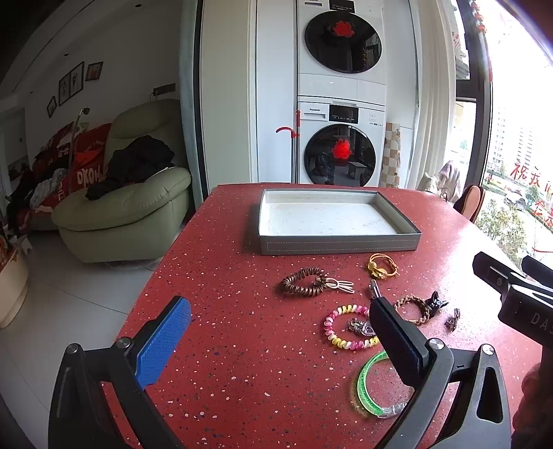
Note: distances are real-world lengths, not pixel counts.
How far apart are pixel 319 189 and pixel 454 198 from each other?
86.0 centimetres

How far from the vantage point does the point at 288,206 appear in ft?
1.614

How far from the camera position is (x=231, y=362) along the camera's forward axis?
0.607 feet

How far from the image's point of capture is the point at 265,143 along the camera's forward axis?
1317mm

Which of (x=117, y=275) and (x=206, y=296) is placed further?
(x=117, y=275)

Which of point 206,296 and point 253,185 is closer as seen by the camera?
point 206,296

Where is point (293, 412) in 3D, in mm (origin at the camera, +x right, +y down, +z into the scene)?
(13, 155, 140)

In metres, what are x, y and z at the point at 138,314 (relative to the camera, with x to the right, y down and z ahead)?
(-0.187, 0.104, 0.226)

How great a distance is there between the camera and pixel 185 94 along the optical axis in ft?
2.906

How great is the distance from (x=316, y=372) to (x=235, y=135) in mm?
1090

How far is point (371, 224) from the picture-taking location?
16.21 inches

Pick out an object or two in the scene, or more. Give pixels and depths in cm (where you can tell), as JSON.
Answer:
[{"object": "pale clip", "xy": [342, 285], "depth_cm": 27.5}, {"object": "brown coil band", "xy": [304, 282]}, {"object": "pink-and-yellow coil band", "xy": [349, 328]}]

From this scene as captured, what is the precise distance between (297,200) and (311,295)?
0.292m

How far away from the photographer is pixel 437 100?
81.3 centimetres

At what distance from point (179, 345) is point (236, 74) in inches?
44.38

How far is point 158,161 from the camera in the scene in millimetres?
1095

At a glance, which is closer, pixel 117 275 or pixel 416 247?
pixel 416 247

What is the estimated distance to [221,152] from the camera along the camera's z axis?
3.465 feet
